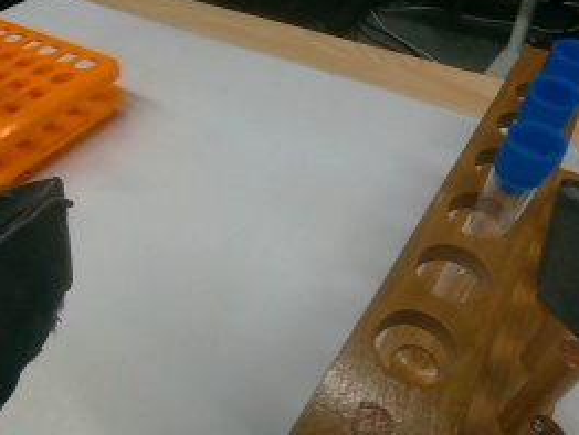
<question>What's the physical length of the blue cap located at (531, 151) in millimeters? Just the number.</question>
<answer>22</answer>
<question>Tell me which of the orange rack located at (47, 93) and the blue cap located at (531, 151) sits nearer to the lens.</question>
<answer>blue cap</answer>
